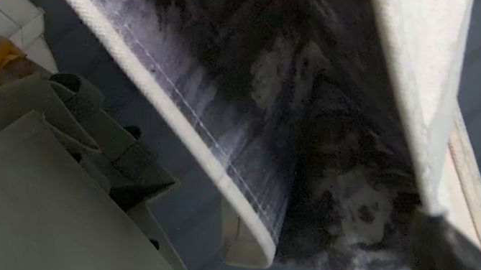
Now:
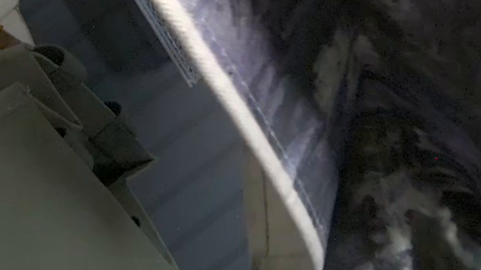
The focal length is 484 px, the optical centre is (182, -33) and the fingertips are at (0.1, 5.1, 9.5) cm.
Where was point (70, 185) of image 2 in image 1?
[86, 208]
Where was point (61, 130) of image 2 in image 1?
[77, 155]
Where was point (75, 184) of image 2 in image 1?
[91, 208]
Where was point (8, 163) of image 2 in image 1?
[27, 187]
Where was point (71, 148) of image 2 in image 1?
[87, 172]
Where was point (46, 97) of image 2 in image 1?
[62, 123]
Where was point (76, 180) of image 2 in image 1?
[93, 203]
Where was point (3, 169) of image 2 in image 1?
[22, 193]
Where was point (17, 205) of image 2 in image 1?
[36, 228]
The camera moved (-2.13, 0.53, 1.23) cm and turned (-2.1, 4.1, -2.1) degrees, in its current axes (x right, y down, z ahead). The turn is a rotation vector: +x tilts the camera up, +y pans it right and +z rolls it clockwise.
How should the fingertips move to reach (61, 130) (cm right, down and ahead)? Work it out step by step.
Same point in image 1: (77, 155)
Lens distortion: small
With the camera's turn undone = (77, 155) rotated by (2.1, -4.1, 2.1) degrees = (35, 134)
Parallax in x = 35 - 61 = -26 px
Pixels from centre = 35 - 182 = -147 px
Depth = (focal length * move right - pixels from centre * move ahead) / parallax = (484 * (-2.13) - (-147) * 1.23) / (-26) = (-1030.92 - (-180.81)) / (-26) = -850.11 / (-26) = 32.7 cm
Right of the camera ~ -8.2 cm
Down from the camera ~ 10.3 cm
From the fingertips = (right, down, depth) - fingertips = (-8.2, 10.3, 32.7) - (0.1, 5.1, 9.5) = (-8.3, 5.2, 23.2) cm
Would closing now pinch that exact spot? no
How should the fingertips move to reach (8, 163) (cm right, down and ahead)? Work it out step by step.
Same point in image 1: (27, 187)
Lens distortion: small
With the camera's turn undone = (27, 187) rotated by (2.1, -4.1, 2.1) degrees = (-17, 165)
Parallax in x = -17 - 8 = -25 px
Pixels from centre = -17 - 182 = -199 px
Depth = (focal length * move right - pixels from centre * move ahead) / parallax = (484 * (-2.13) - (-199) * 1.23) / (-25) = (-1030.92 - (-244.77)) / (-25) = -786.15 / (-25) = 31.4 cm
Right of the camera ~ -11.2 cm
Down from the camera ~ 11.9 cm
From the fingertips = (right, down, depth) - fingertips = (-11.2, 11.9, 31.4) - (0.1, 5.1, 9.5) = (-11.3, 6.8, 21.9) cm
Would closing now pinch that exact spot? no
